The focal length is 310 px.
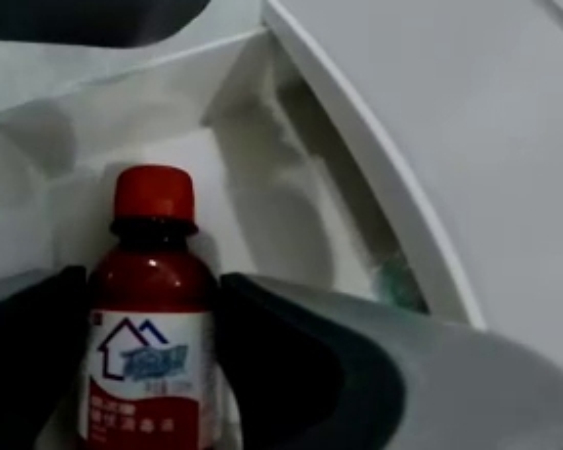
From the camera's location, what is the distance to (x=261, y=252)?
0.142 meters

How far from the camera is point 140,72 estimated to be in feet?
0.345

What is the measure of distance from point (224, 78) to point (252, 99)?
0.023 meters

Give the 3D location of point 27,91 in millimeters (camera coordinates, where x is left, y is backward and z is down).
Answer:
(164, -142, -82)

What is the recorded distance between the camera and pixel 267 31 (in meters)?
0.114

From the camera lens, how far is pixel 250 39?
115 millimetres

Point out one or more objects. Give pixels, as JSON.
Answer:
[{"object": "small bottle", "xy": [150, 309]}]

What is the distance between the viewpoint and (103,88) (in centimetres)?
10.3

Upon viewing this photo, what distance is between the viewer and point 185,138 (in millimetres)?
146

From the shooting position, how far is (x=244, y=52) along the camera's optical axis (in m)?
0.120

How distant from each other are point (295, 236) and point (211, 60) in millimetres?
85

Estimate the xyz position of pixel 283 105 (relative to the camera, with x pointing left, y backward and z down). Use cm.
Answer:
(-0.4, -15.5, -6.0)

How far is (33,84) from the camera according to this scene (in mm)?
144
